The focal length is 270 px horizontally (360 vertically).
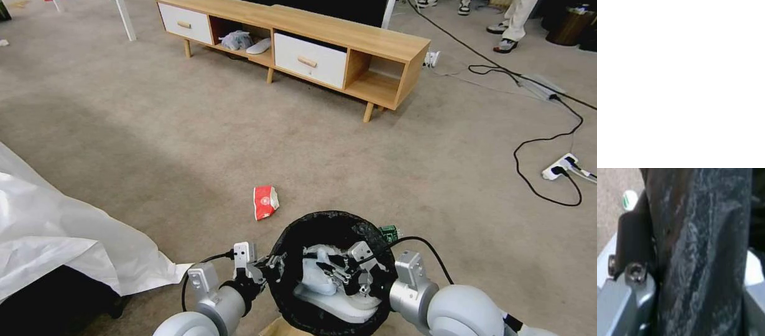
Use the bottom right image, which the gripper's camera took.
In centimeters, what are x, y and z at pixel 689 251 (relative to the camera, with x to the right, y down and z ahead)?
(0.3, 0.0, 8.8)

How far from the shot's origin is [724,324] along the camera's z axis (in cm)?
8.4

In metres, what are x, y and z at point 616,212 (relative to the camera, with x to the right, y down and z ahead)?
(-0.135, -0.061, 0.557)

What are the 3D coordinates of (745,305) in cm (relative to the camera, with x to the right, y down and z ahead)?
(1.9, 1.2, 9.0)

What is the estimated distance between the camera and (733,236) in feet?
0.300

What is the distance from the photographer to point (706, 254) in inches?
3.47

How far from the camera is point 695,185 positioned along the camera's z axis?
92 millimetres

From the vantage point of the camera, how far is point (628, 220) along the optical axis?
0.114 metres

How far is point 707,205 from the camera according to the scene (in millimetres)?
91

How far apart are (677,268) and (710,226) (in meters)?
0.015

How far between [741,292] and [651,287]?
2.9cm

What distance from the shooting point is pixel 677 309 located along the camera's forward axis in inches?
3.38

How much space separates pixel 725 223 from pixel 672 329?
30mm

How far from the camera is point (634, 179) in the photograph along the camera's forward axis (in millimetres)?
626

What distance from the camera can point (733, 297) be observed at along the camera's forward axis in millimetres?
87

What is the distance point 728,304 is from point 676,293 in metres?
0.015
